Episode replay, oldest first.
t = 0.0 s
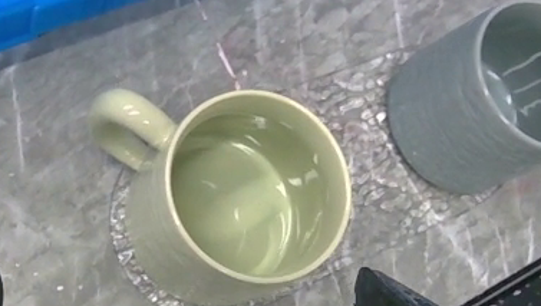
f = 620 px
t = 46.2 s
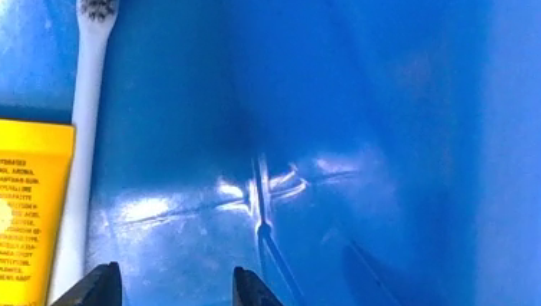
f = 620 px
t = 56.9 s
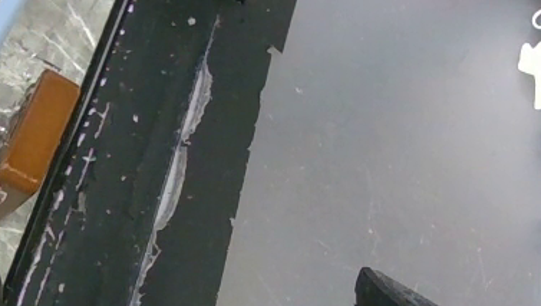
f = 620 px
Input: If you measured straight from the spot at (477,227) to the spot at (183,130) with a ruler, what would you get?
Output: About 0.314m.
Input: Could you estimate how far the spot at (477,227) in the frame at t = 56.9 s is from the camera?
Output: About 0.585m.
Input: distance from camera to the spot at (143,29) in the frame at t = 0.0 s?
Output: About 0.384m.
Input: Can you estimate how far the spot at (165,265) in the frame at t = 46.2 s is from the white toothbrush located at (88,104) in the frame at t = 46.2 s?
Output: About 0.055m.
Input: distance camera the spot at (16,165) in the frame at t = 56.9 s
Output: About 0.254m.
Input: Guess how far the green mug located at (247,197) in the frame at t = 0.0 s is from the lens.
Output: About 0.370m.
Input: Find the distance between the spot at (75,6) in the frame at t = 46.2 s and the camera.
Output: About 0.153m.
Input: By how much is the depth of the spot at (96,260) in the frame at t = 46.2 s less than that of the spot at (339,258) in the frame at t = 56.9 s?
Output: 0.283m.
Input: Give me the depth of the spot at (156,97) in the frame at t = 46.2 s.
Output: About 0.166m.
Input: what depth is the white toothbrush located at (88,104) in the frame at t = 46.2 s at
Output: About 0.158m.
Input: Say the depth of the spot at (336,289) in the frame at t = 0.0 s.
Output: About 0.382m.
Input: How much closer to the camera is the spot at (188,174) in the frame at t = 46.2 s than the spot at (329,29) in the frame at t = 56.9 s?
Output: 0.359m.
